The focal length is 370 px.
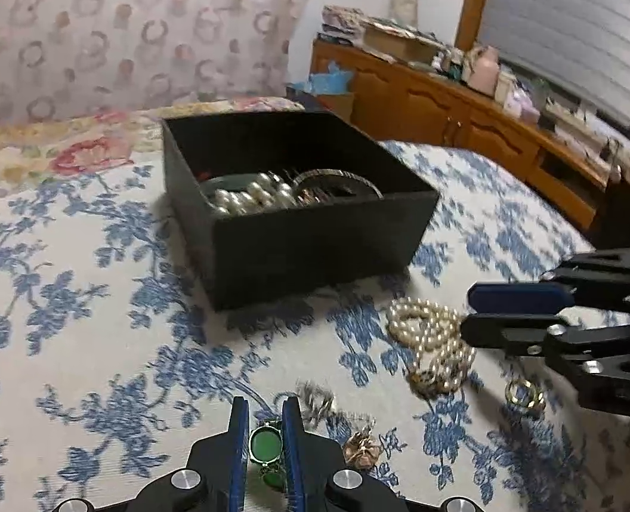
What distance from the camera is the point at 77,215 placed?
21.4 cm

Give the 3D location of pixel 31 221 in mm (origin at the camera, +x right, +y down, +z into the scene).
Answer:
(-196, -33, 203)

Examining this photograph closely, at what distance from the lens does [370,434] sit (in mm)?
140

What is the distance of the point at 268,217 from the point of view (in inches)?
5.89

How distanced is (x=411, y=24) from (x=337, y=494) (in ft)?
7.67

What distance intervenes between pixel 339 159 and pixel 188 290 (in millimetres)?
154

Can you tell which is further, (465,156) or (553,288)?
(465,156)

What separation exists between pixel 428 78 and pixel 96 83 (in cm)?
163.1

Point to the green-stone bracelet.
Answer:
(265, 444)

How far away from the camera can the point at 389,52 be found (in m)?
1.65

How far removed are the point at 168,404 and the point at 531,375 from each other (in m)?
0.20

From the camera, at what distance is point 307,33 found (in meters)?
2.03

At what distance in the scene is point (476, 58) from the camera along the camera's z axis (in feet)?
4.83

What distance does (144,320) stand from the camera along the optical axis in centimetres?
16.1

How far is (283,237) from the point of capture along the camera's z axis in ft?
0.53

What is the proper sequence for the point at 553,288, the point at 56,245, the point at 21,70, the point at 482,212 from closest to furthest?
the point at 553,288 < the point at 56,245 < the point at 482,212 < the point at 21,70

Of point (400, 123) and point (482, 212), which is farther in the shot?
point (400, 123)

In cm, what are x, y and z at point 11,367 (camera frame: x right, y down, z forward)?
(-14.1, 4.7, 12.3)
